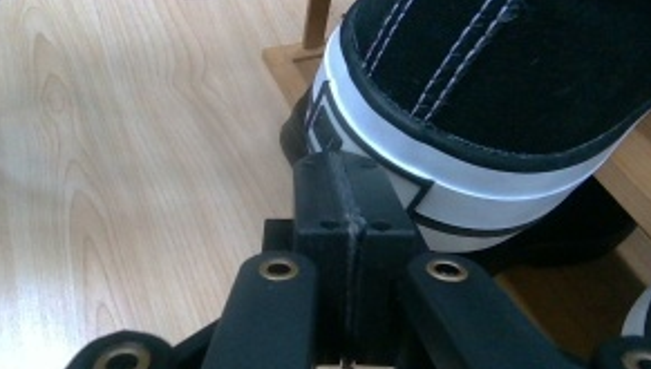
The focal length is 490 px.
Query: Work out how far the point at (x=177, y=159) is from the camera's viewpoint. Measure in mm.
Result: 363 millimetres, roughly.
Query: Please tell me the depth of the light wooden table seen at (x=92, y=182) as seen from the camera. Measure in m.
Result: The depth is 0.340 metres.
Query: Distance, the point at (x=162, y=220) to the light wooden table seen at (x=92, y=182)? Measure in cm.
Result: 6.1 centimetres
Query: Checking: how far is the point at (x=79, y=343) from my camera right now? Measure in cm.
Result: Estimated at 27.9 centimetres.
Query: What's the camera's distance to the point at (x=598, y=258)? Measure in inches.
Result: The depth is 14.5 inches.
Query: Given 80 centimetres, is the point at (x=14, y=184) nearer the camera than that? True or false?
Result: True
